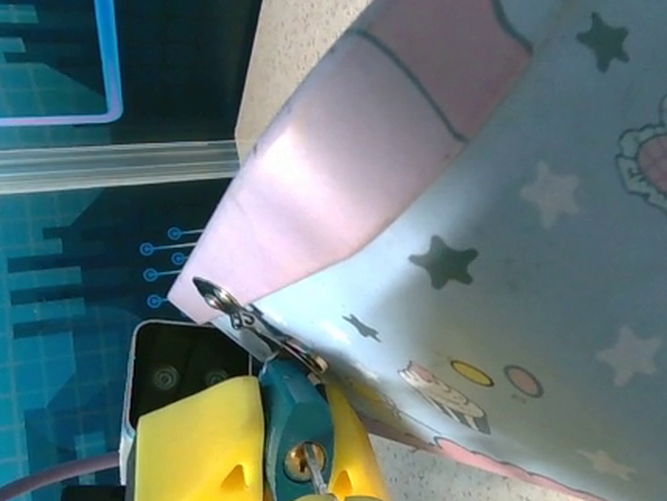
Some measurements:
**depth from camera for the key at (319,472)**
11.2 cm

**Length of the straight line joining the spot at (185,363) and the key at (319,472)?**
10.9 cm

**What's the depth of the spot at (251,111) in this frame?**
71.4 cm

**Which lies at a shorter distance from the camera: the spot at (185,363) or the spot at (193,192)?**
the spot at (185,363)

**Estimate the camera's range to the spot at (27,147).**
78.4 cm

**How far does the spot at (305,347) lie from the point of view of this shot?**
12.5 cm

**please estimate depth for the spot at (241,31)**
68.1 cm

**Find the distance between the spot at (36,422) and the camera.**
70.0 cm

